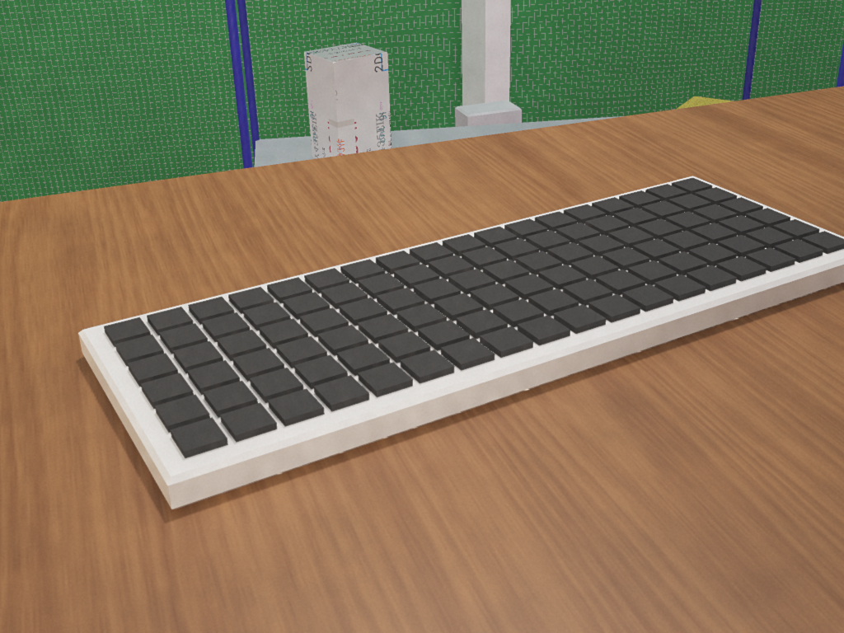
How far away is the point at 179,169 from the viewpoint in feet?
8.532

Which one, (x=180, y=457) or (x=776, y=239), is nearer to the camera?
(x=180, y=457)

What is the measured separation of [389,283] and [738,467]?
0.181 metres

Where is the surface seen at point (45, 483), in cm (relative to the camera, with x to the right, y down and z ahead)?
(-13.7, 6.1, 37.4)

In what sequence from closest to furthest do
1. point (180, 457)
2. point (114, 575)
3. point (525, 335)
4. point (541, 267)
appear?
point (114, 575), point (180, 457), point (525, 335), point (541, 267)

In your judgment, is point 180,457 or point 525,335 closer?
point 180,457

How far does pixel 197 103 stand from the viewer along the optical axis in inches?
99.64

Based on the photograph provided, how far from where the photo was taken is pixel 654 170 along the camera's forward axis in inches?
25.73

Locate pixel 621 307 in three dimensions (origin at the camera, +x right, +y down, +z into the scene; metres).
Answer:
(0.087, -0.004, 0.448)

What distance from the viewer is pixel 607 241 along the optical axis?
0.513 metres

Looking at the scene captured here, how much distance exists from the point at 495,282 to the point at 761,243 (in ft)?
0.459

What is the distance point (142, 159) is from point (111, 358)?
2264 mm

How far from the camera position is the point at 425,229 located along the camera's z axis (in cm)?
57.7

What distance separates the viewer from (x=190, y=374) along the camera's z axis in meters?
0.407

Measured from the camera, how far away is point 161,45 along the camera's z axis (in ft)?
8.062

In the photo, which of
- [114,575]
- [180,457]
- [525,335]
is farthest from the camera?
[525,335]

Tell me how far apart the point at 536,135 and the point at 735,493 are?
1.353 feet

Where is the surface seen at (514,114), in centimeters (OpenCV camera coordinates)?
(19.3, -42.0, 213.9)

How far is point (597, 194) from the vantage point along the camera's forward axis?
618 mm

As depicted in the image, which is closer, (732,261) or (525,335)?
(525,335)

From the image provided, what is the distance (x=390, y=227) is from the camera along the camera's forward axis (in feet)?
1.903

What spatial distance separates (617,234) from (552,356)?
124mm
